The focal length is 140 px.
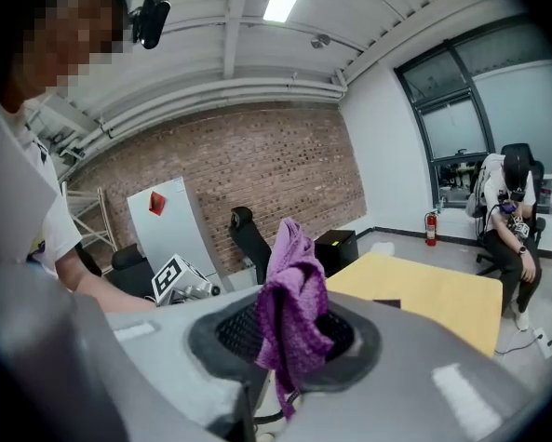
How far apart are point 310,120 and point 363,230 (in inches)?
83.23

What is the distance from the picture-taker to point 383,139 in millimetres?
1577

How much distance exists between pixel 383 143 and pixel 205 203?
2616mm

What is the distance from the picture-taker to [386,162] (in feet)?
5.49

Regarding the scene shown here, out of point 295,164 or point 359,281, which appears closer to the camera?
point 359,281

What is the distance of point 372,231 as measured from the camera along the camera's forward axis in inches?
89.88

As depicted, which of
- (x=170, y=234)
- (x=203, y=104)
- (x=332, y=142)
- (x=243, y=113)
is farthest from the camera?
(x=332, y=142)

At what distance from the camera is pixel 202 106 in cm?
138.8

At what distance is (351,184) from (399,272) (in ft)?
6.96

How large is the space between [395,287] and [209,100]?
2319mm

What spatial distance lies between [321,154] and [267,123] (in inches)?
36.53

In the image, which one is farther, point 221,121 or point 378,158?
point 378,158

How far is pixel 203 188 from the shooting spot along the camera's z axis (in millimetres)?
1588

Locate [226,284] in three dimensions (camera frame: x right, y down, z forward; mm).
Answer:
(-510, 644, 1339)

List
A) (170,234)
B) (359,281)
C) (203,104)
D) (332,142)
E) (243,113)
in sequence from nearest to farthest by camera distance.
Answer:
(359,281) < (170,234) < (203,104) < (243,113) < (332,142)

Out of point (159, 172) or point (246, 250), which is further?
point (159, 172)

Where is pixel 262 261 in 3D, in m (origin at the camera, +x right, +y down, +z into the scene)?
(-0.127, 0.358, 1.234)

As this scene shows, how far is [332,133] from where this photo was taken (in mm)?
2031

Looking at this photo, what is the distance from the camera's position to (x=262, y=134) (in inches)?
68.25

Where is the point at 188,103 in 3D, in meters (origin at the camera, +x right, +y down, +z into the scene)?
(-1.045, -1.357, 1.229)

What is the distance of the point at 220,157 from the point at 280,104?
1229 mm

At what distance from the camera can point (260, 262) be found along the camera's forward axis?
3.902 ft

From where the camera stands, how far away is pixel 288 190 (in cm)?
189.5
